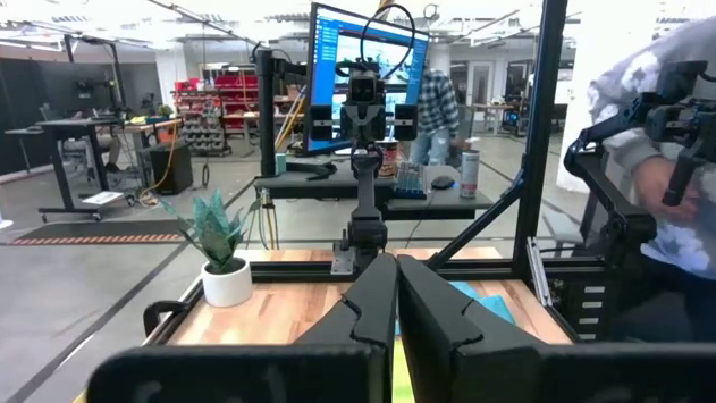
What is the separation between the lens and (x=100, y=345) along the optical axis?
177.5cm

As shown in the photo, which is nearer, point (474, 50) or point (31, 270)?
point (31, 270)

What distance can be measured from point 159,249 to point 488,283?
8.533 feet

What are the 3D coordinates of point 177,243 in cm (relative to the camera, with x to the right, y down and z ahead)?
(-135.5, 31.5, 275.6)

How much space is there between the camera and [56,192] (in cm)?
371.1

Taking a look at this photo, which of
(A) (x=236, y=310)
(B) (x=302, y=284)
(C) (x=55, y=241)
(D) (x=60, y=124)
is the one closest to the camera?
(A) (x=236, y=310)

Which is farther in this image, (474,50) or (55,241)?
(474,50)

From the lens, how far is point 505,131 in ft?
14.398

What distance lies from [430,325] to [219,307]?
0.657 meters

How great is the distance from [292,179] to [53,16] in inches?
183.89

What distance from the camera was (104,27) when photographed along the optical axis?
165.68 inches

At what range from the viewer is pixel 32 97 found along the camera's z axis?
3.607 metres

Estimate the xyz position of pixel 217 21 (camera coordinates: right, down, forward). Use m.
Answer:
(-1.628, -2.086, 4.258)

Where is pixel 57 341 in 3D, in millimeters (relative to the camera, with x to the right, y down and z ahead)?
(-1492, 692, 1809)

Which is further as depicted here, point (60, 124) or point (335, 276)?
point (60, 124)

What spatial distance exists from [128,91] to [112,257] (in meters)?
2.743

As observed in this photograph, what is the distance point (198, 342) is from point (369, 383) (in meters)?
0.626

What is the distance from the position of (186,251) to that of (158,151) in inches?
66.30

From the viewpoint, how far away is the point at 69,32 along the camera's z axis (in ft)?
13.247

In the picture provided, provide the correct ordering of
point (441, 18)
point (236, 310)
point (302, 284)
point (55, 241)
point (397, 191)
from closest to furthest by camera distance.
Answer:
point (236, 310)
point (302, 284)
point (397, 191)
point (55, 241)
point (441, 18)

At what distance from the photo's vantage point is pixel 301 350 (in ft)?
0.117

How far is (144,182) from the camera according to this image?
3.869m

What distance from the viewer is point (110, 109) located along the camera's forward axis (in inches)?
150.54
